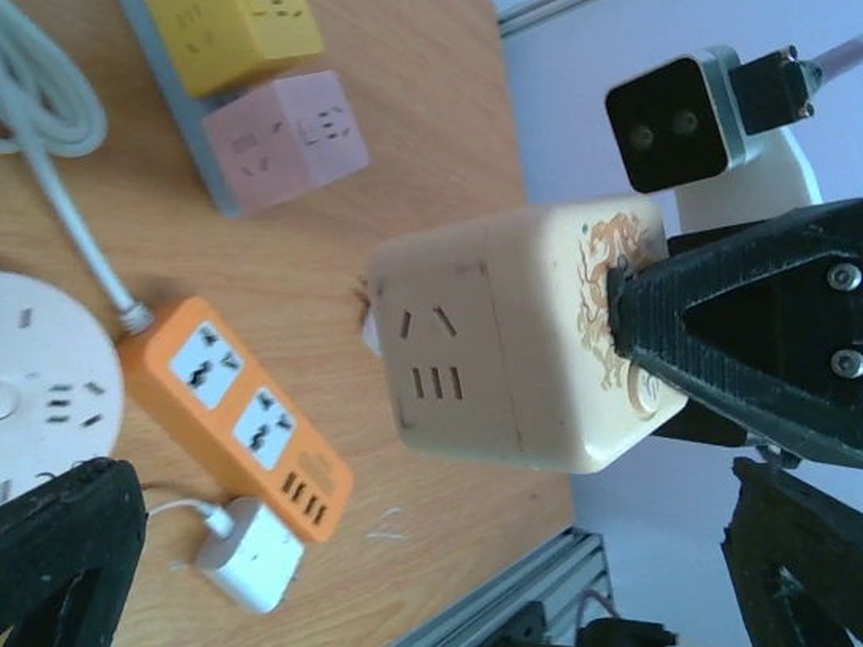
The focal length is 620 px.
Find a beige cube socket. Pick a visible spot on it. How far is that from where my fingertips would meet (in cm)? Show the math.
Where the fingertips would meet: pixel (430, 495), depth ≈ 9.5 cm
Beige cube socket: pixel (506, 371), depth ≈ 12.9 cm
Ahead = object depth - fingertip depth = 12.9 - 9.5 = 3.4 cm
Right of the fingertips ≈ 1.6 cm
Down from the fingertips ≈ -1.4 cm
Total distance = √(ahead² + right² + down²) = √(3.4² + 1.6² + (-1.4)²) = 4.0 cm
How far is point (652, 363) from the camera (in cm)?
13.4
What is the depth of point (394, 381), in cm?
15.2
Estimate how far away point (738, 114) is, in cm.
19.9
